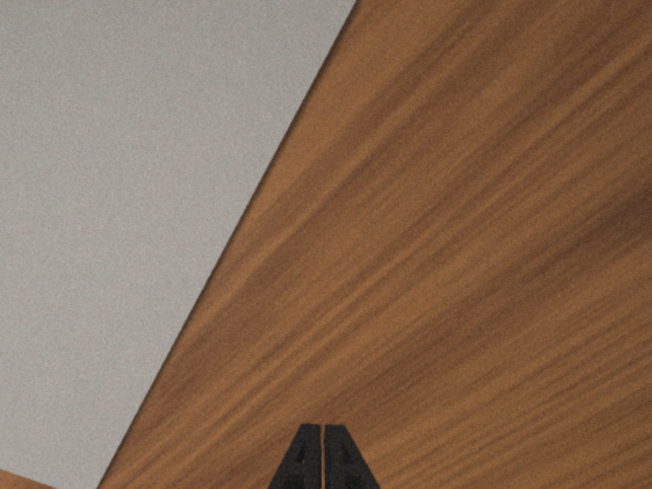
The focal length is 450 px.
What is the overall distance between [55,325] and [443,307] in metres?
0.178

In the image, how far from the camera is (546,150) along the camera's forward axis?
0.168 m

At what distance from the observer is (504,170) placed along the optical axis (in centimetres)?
17.2

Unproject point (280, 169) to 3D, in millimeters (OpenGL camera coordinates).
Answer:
(-18, 29, -171)

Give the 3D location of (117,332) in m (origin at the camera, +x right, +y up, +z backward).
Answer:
(-0.097, -0.041, -0.204)

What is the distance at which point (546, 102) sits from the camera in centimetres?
16.0

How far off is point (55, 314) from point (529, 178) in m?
0.211

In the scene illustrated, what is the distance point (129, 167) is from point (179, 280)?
0.170ft

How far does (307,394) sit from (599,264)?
14.4 centimetres

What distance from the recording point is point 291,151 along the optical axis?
6.61 inches

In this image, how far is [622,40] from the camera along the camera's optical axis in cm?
15.1

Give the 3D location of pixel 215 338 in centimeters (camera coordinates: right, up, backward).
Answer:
(-5.2, -4.4, -20.8)

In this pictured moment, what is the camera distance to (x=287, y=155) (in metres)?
0.169

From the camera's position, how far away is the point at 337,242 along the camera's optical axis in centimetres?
18.5

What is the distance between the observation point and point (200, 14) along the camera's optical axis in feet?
0.476

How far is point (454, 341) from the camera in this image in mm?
209
